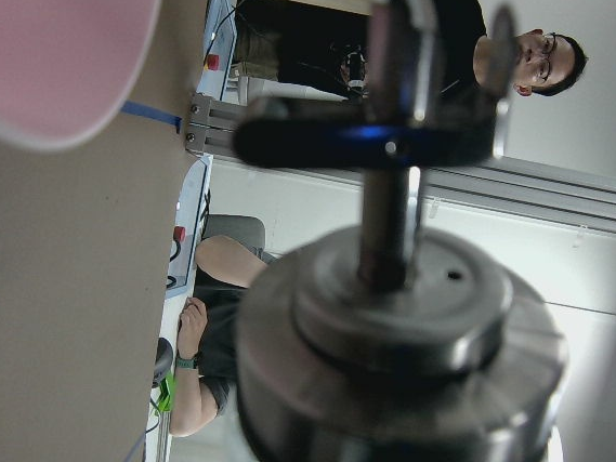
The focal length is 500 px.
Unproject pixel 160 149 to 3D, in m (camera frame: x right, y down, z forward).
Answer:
(-0.149, -0.082, 0.513)

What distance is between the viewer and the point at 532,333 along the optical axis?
0.435 feet

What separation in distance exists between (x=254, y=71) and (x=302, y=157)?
155.0 cm

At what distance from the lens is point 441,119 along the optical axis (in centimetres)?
12.3

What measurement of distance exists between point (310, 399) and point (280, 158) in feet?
0.19

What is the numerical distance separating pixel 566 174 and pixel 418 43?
0.52 metres

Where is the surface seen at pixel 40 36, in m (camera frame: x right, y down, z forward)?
(-0.048, -0.035, 0.090)

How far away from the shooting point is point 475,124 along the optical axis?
130 mm

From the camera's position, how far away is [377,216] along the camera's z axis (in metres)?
0.13

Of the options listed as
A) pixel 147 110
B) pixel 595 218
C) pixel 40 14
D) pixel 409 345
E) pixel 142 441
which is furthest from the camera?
pixel 142 441

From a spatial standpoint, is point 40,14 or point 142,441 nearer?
point 40,14

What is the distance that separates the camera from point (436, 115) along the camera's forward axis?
12.2cm

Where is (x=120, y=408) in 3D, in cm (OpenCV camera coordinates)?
(-19.9, 18.9, 53.5)

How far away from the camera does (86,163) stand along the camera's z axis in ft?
1.16

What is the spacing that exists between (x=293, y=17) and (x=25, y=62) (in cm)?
150.8

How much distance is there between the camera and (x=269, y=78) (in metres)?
1.59

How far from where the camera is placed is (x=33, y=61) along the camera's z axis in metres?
0.08

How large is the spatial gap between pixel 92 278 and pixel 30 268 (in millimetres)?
97

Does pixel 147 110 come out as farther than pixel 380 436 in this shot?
Yes

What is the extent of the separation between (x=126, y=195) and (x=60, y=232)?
11.2 centimetres

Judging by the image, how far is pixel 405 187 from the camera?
0.12 meters

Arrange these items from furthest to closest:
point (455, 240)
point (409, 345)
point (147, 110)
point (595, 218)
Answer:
1. point (595, 218)
2. point (147, 110)
3. point (455, 240)
4. point (409, 345)

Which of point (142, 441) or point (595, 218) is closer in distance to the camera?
point (595, 218)
